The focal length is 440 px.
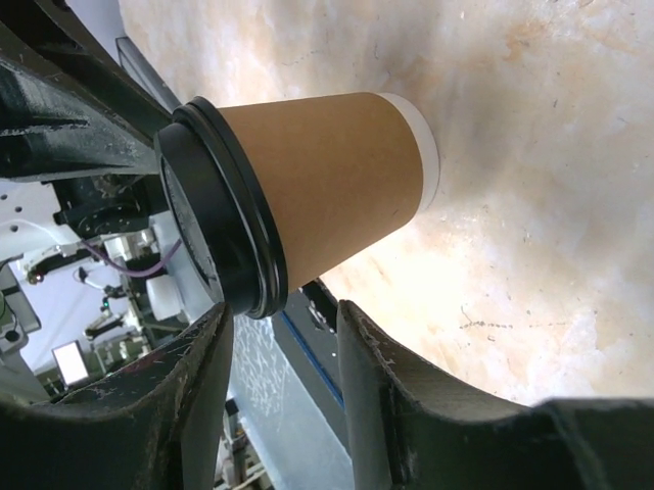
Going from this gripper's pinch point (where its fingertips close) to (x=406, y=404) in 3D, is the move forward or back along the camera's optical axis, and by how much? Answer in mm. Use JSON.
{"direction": "back", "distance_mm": 79}

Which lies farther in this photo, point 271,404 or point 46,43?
point 271,404

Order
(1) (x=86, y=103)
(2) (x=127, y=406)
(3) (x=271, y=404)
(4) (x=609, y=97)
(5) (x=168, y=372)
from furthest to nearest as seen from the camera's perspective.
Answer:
1. (3) (x=271, y=404)
2. (1) (x=86, y=103)
3. (4) (x=609, y=97)
4. (5) (x=168, y=372)
5. (2) (x=127, y=406)

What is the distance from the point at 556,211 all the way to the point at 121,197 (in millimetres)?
416

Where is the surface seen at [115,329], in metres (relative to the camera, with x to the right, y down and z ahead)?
(-1.541, 0.615, 3.111)

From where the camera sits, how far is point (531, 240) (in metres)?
0.17

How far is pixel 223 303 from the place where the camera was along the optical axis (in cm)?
13.6

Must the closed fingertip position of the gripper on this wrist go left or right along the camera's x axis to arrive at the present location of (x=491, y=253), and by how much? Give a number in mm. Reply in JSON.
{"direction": "right", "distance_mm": 81}

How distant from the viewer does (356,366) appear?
107 millimetres

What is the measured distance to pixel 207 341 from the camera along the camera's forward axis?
0.10 m

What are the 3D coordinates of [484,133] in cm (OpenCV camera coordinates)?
(5.8, -4.2, 16.9)

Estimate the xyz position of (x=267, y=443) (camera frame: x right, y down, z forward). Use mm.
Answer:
(-94, 311, 682)

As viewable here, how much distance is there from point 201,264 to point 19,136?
0.12 metres

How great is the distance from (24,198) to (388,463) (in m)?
0.47

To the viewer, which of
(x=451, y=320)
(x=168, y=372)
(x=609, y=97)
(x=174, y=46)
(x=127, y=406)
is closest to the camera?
(x=127, y=406)

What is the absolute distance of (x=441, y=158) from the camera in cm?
19.1

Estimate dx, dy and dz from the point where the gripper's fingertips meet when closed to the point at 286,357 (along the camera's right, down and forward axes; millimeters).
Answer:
(-28, 95, 305)

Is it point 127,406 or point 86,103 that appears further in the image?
point 86,103

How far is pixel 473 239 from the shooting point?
7.53 inches

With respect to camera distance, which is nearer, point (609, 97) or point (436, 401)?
point (436, 401)

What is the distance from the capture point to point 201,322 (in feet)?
0.39

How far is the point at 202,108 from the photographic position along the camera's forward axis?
5.67 inches

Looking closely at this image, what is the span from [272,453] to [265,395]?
14.7cm

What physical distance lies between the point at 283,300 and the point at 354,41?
132 mm

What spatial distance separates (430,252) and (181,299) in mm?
793

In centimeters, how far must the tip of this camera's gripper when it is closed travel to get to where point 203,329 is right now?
4.0

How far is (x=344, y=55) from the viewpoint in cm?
22.1
